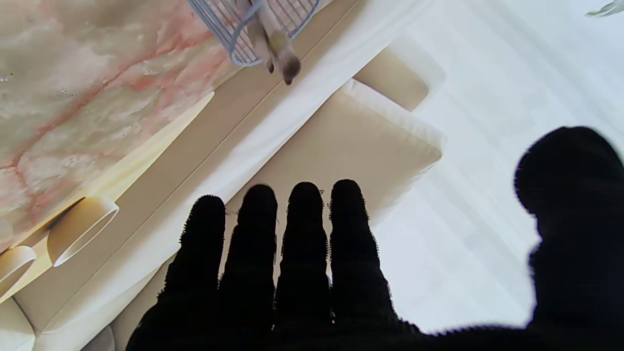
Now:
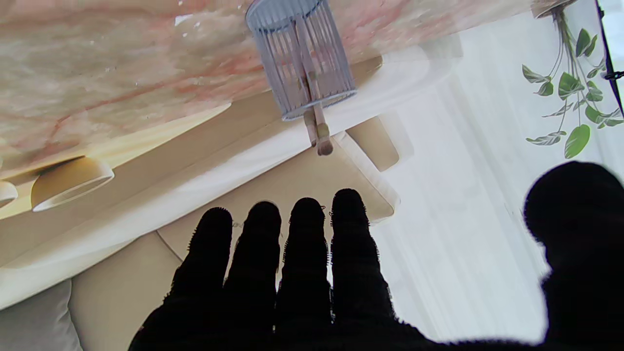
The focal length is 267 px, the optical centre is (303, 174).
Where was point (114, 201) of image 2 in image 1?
[127, 234]
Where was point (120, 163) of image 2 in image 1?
[121, 193]
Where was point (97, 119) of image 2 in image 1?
[62, 152]
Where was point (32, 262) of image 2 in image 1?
[69, 318]
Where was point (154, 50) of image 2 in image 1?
[42, 31]
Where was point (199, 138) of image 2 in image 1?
[192, 141]
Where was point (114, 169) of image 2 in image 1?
[116, 202]
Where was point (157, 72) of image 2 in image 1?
[80, 68]
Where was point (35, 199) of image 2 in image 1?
[53, 255]
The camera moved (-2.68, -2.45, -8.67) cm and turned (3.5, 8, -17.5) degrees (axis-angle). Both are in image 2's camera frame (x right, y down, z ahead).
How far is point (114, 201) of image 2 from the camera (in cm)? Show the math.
In image 1: (127, 234)
Lens distortion: small
With the camera's turn undone = (127, 234) rotated by (-3.5, -8, 17.5) degrees = (51, 190)
Disparity in x = 51 - 114 = -63 px
Pixels from centre = 51 - 303 = -252 px
Depth = (focal length * move right - pixels from centre * move ahead) / disparity = (267 * (-2.68) - (-252) * (-8.67)) / (-63) = (-715.56 - 2184.84) / (-63) = -2900.4 / (-63) = 46.0 cm
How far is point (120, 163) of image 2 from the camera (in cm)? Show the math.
In image 1: (121, 193)
Lens distortion: small
With the camera's turn undone = (121, 193) rotated by (-3.5, -8, 17.5) degrees = (61, 144)
Disparity in x = 61 - 120 = -59 px
Pixels from centre = 61 - 303 = -242 px
Depth = (focal length * move right - pixels from centre * move ahead) / disparity = (267 * (-2.68) - (-242) * (-8.67)) / (-59) = (-715.56 - 2098.14) / (-59) = -2813.7 / (-59) = 47.7 cm
